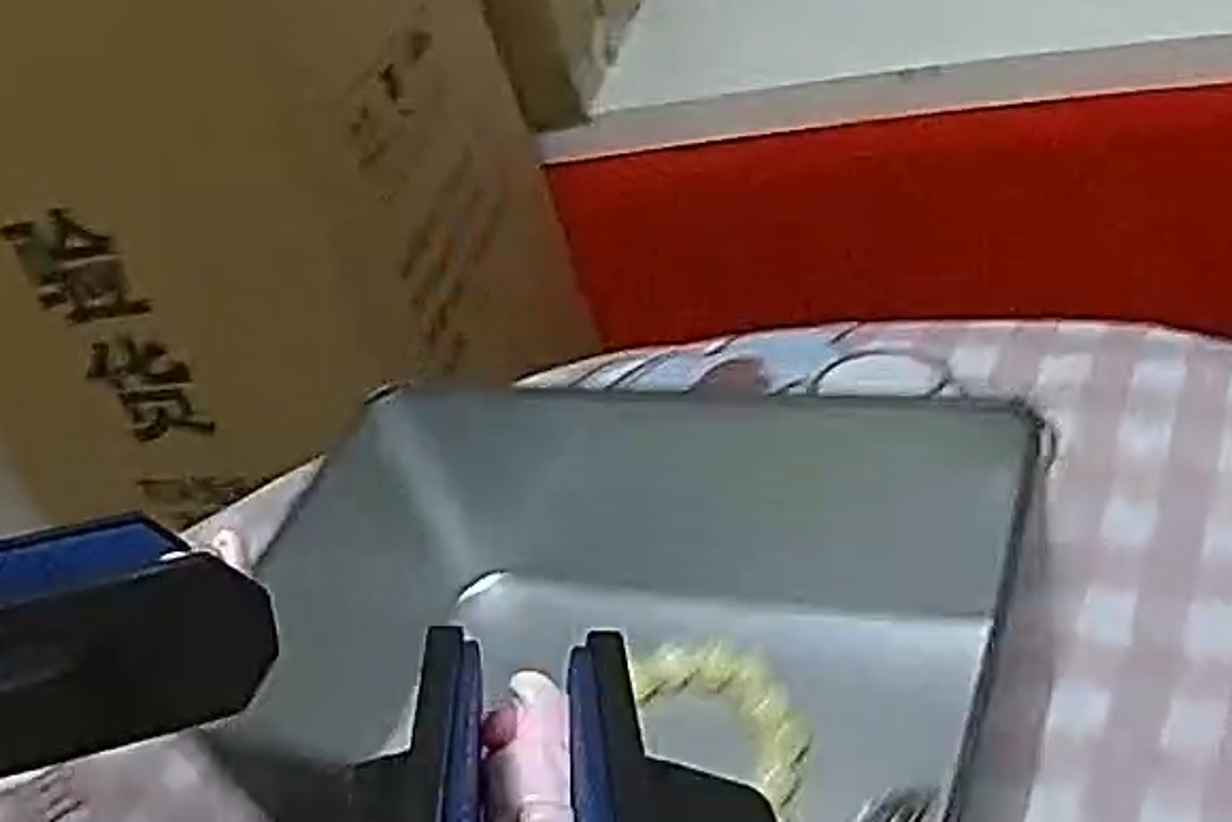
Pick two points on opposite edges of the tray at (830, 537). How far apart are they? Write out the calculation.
True span ≈ 15.0 cm
Opposite edges: (283, 524), (994, 648)
Apparent span = sqrt((994 - 283)^2 + (648 - 524)^2) = 722 px
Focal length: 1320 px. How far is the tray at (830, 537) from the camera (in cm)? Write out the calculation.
Distance = focal length * true span / apparent span = 1320 * 15.0 / 722 = 27.4 cm
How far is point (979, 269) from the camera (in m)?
1.120
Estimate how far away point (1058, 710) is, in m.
0.241
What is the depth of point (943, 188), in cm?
108.1
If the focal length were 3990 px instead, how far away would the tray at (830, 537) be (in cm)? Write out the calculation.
Distance = focal length * true span / apparent span = 3990 * 15.0 / 722 = 82.9 cm
